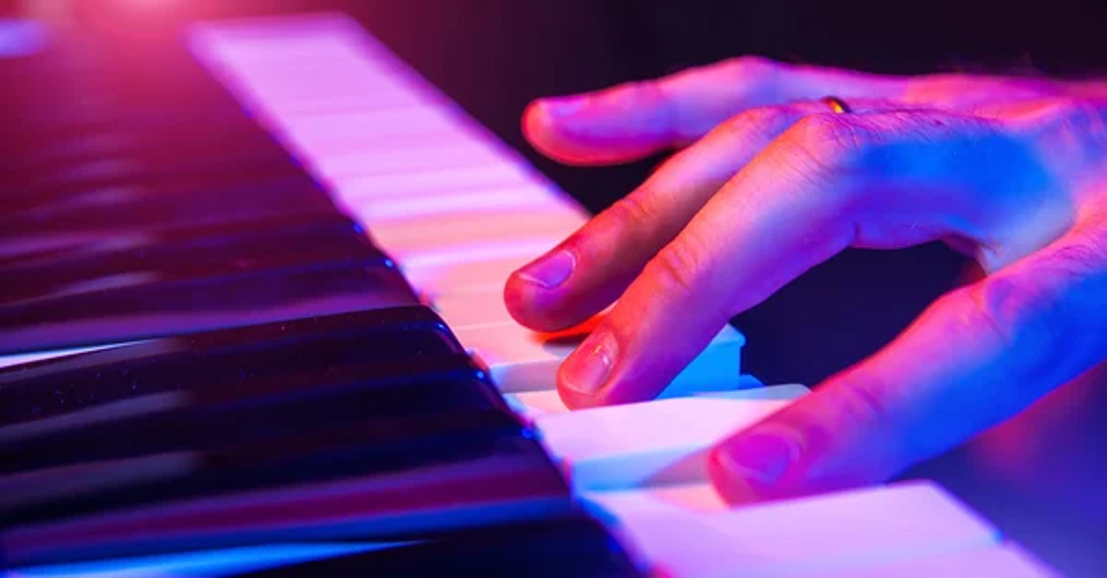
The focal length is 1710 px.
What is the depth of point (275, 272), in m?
0.317
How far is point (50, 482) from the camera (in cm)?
25.3
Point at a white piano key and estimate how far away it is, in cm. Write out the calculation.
Position in the image: (550, 349)
Edge pixels: (458, 338), (738, 368)
Size in the image = √((738 − 458)² + (368 − 338)²) = 282 px
Actual size ≈ 4.8 cm
Depth = focal length × actual size / size in the image = 1710 × 4.8 / 282 = 29.1 cm
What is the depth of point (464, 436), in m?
0.255
